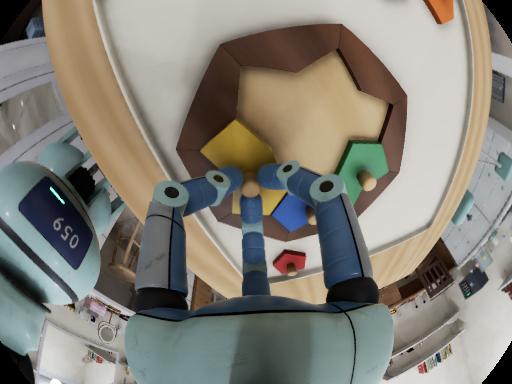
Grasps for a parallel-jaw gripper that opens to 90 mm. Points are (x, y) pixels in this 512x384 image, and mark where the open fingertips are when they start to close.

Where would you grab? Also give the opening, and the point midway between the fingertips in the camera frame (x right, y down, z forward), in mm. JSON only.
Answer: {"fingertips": [[348, 189], [376, 161]], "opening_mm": 37, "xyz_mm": [96, -14, 141]}

